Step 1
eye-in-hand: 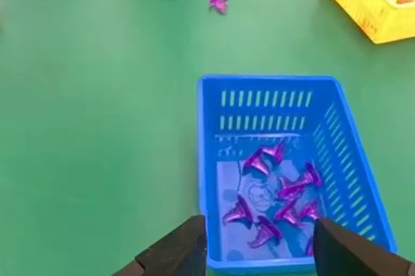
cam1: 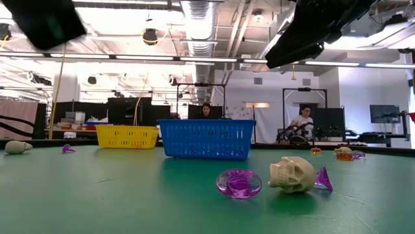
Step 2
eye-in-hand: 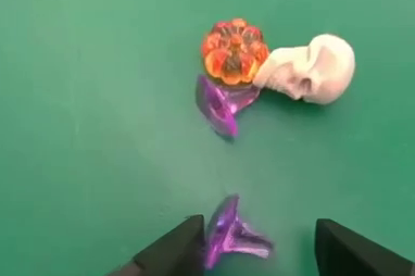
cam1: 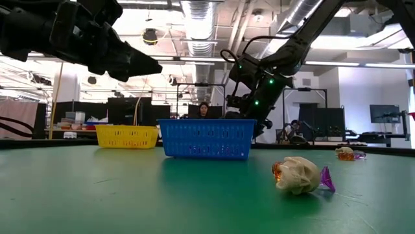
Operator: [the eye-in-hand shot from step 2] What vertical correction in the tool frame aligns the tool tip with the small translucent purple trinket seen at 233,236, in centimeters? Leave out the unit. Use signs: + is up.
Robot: -0.4
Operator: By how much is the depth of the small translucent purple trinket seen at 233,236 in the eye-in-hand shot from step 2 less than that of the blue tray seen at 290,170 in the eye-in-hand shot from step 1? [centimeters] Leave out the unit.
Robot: 17.7
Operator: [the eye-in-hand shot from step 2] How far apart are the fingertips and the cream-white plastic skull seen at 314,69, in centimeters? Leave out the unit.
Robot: 5.6
